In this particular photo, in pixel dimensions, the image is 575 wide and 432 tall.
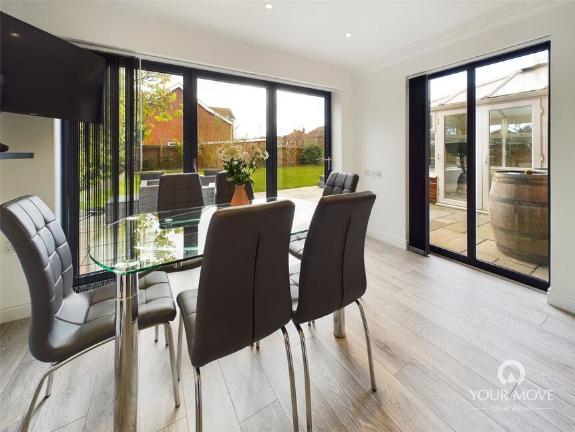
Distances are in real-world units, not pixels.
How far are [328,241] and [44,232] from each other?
1.28 metres

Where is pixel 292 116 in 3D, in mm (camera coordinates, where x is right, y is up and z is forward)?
(69, 1460, 4152)

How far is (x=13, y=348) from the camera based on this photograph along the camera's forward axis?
188cm

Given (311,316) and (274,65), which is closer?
(311,316)

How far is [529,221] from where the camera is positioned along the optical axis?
2.74m

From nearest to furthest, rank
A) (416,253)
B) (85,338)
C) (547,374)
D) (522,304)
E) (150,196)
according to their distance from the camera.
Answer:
(85,338)
(547,374)
(522,304)
(150,196)
(416,253)

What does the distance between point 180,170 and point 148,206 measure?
557 millimetres

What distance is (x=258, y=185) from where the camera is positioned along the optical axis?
392 centimetres

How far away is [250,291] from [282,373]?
0.83 meters

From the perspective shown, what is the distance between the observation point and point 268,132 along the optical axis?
3904 millimetres

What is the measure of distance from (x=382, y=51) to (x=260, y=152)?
8.49ft

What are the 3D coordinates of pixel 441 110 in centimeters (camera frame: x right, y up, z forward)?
(188, 130, 345)

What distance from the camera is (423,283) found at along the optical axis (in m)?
2.81

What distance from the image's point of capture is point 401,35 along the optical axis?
315cm

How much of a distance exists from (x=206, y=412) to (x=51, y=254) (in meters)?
1.04

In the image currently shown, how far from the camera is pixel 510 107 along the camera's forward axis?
9.25 feet

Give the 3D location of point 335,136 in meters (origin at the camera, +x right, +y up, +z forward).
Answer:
(0.76, 1.26, 4.48)

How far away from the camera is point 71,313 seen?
1.33 meters

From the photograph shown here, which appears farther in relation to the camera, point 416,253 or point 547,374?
point 416,253

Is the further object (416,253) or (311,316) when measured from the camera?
(416,253)

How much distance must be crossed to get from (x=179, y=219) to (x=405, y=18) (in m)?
2.85

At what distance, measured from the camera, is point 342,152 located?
4.38 metres

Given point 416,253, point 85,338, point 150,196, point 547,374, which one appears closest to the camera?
point 85,338
